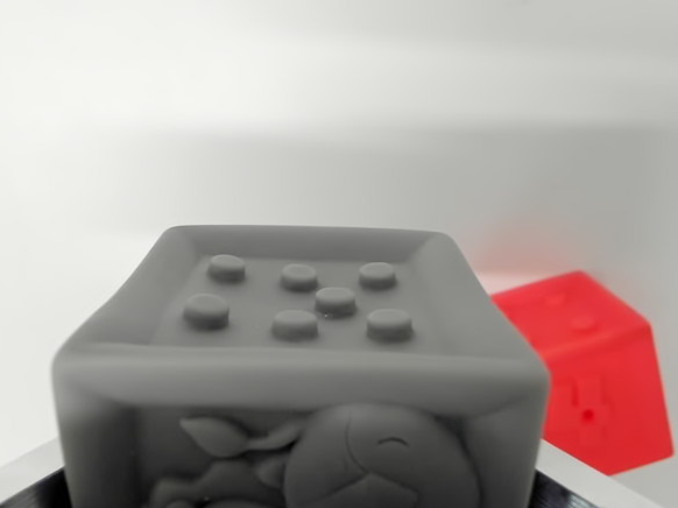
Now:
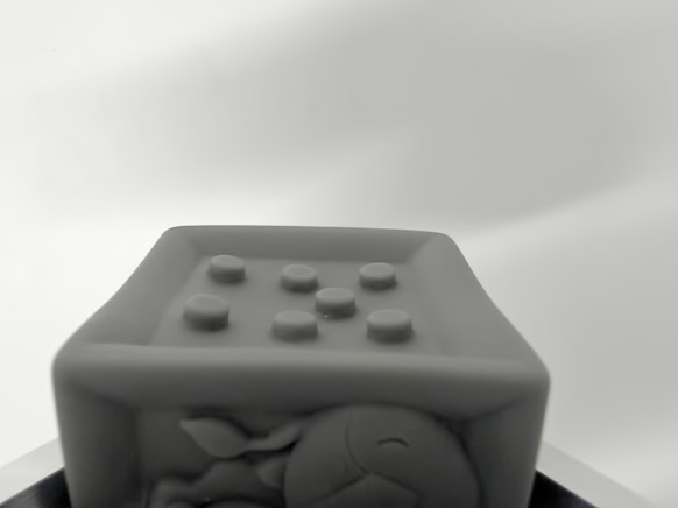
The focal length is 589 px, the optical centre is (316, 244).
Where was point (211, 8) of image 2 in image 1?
out of view
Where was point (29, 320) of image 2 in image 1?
out of view
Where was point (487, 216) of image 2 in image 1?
[219, 138]
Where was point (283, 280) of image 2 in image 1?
moved
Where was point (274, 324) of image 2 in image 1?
moved
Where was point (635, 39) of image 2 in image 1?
[390, 22]
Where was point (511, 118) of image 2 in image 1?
[264, 52]
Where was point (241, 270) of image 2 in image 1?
moved
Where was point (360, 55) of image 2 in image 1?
out of view
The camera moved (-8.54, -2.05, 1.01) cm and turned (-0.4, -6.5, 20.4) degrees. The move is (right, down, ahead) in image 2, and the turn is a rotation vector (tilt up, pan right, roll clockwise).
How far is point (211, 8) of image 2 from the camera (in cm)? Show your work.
In image 1: out of view, so can't triangulate
Depth ≈ 19.5 cm
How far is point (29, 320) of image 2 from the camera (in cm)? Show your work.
In image 1: out of view, so can't triangulate
Depth ≈ 22.8 cm
